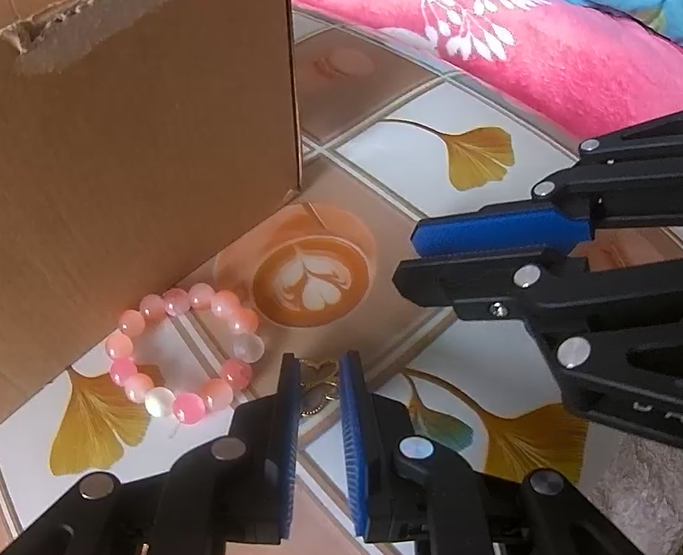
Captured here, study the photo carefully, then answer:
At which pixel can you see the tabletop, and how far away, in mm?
(449,126), 211 mm

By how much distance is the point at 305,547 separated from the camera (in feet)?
0.33

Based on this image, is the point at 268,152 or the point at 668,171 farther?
the point at 268,152

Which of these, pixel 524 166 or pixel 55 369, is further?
pixel 524 166

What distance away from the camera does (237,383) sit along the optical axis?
0.424 ft

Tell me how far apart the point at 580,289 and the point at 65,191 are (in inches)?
5.21

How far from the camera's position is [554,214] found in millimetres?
117

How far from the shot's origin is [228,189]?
5.76 inches

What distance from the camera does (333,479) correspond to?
114mm

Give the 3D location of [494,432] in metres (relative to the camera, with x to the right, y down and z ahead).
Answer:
(0.049, 0.049, 0.121)

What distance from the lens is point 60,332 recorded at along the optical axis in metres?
0.12

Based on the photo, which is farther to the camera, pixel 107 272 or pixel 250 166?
pixel 250 166

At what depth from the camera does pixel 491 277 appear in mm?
115

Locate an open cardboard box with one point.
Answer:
(51,189)

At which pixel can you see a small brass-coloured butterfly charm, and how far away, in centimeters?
(317, 388), 13.1 centimeters

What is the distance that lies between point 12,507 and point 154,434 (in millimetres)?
66

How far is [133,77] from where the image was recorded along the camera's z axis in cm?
9.0

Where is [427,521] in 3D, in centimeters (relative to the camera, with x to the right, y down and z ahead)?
(1.6, 4.4, 6.6)

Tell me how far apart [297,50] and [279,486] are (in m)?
0.27

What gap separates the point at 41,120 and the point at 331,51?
8.82 inches
